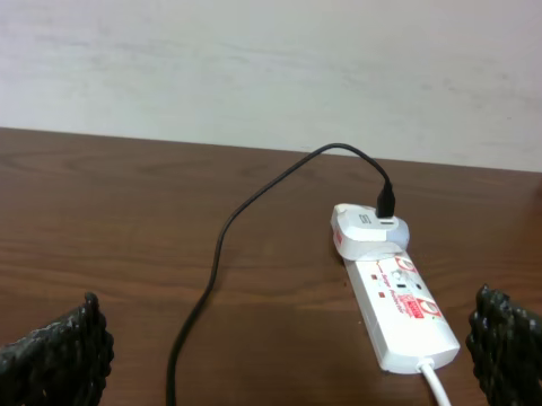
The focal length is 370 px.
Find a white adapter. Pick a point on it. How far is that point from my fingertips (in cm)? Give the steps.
Where the fingertips would meet: pixel (281, 335), depth ≈ 9.5 cm
White adapter: pixel (414, 342), depth ≈ 27.5 cm
Ahead = object depth - fingertip depth = 27.5 - 9.5 = 18.0 cm
Right of the fingertips ≈ 10.0 cm
Down from the fingertips ≈ 7.2 cm
Total distance = sqrt(ahead^2 + right^2 + down^2) = sqrt(18.0^2 + 10.0^2 + 7.2^2) = 21.8 cm
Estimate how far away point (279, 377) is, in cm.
26.3
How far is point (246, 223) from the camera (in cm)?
42.2
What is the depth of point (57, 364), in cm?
7.6
